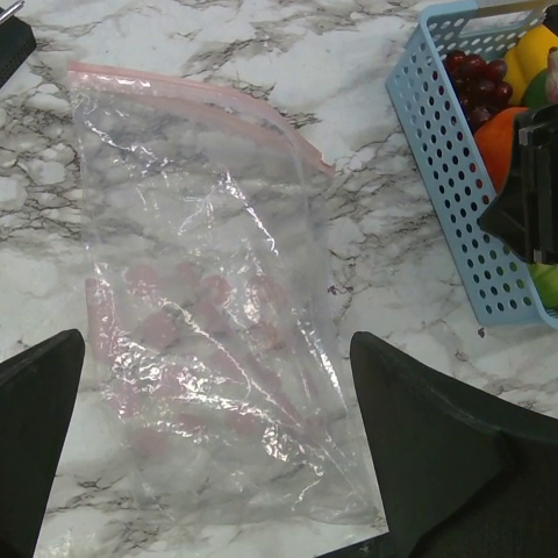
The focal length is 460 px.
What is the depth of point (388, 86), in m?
0.464
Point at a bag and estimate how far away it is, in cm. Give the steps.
Location: (213, 331)
Edge pixels: (188, 81), (244, 520)
Apparent size = √((244 - 188)² + (520 - 81)²) = 443 px
True size ≈ 33.7 cm
Depth = focal length × true size / apparent size = 460 × 33.7 / 443 = 35.0 cm
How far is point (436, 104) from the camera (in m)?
0.399
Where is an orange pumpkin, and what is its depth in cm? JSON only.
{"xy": [494, 136], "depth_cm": 36.1}
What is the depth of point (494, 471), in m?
0.068
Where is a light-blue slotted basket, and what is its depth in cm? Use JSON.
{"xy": [496, 279], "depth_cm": 38.9}
